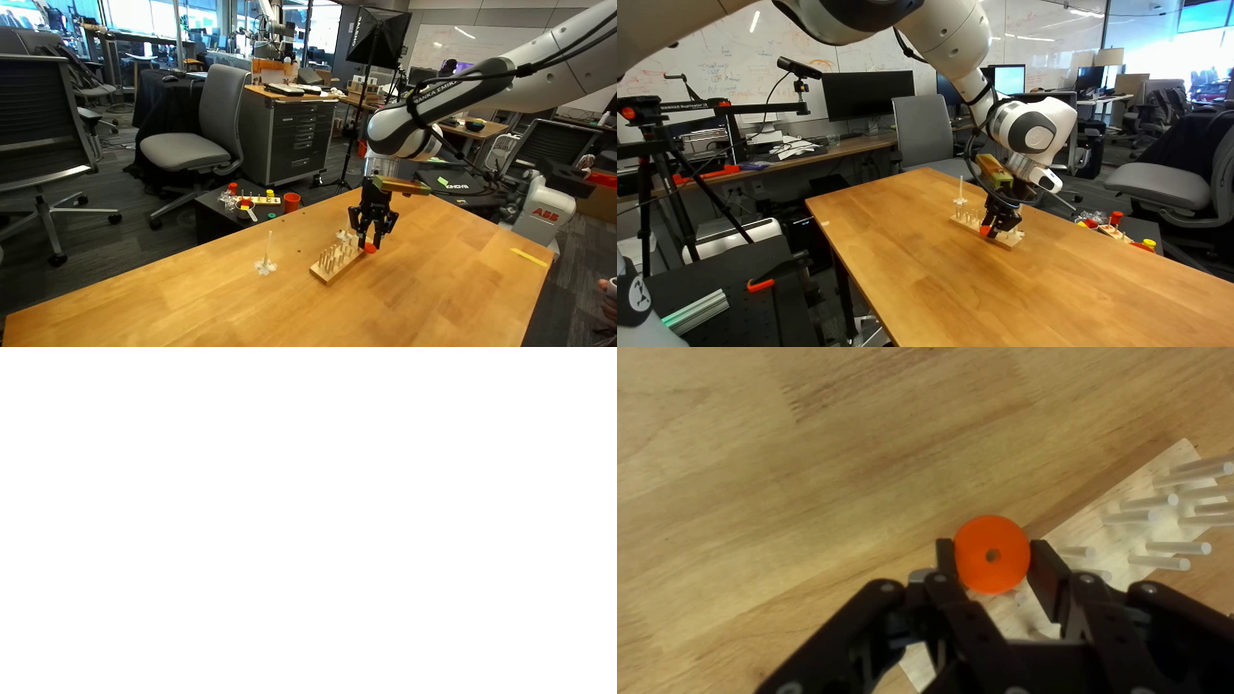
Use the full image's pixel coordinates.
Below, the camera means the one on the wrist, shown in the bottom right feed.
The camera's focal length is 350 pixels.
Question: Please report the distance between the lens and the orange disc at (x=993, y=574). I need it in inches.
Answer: 6.4 inches

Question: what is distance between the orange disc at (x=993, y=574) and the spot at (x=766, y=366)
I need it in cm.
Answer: 16.2 centimetres

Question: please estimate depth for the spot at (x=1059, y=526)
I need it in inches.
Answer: 7.9 inches

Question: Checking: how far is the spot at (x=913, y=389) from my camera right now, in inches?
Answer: 8.0 inches

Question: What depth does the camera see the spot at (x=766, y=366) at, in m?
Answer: 0.192 metres

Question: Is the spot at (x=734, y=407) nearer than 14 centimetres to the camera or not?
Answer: no

